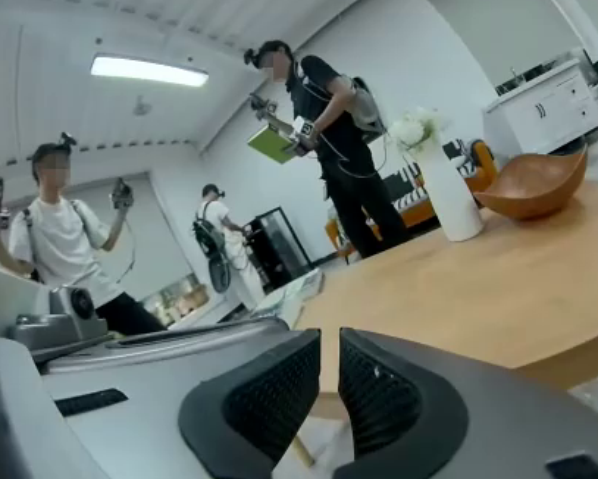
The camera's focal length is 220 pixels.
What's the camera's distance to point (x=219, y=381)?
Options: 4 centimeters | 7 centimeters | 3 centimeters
7 centimeters
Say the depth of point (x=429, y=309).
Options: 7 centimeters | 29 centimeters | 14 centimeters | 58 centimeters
29 centimeters
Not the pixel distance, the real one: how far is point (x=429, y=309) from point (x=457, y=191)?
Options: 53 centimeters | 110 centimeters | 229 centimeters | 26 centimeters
26 centimeters
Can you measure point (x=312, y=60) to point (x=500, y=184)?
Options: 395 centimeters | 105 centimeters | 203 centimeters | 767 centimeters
105 centimeters
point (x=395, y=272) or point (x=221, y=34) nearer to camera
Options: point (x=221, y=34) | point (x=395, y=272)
point (x=395, y=272)
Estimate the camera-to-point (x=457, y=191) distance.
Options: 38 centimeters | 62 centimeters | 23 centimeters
38 centimeters
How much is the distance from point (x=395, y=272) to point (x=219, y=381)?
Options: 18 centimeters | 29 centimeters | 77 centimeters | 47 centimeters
47 centimeters
